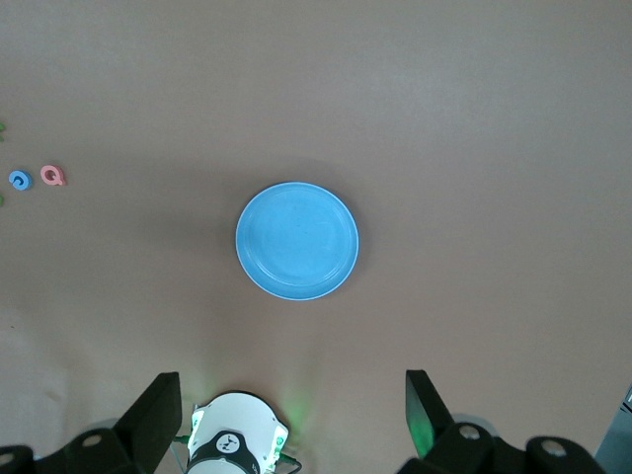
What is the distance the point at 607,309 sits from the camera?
64.0cm

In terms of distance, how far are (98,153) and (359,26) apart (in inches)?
17.89

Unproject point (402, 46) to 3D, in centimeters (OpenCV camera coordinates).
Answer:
(12.1, -27.7, 54.8)

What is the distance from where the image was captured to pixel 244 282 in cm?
66.4

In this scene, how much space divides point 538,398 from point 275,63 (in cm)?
73.7

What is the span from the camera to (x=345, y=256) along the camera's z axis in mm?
631

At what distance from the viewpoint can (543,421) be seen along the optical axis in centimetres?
70.9

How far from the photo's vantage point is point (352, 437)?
744 millimetres

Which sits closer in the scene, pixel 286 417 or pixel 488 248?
pixel 488 248

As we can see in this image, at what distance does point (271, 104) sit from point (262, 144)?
0.204ft

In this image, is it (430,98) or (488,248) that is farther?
(488,248)

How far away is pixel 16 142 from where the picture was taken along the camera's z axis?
2.024 feet

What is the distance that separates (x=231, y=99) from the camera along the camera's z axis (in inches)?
22.89

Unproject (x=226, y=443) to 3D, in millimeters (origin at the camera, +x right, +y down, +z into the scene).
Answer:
(-150, 337, 623)

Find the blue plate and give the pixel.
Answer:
(296, 240)

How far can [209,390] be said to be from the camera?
731mm

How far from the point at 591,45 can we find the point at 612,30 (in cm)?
3.1

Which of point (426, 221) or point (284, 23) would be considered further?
point (426, 221)
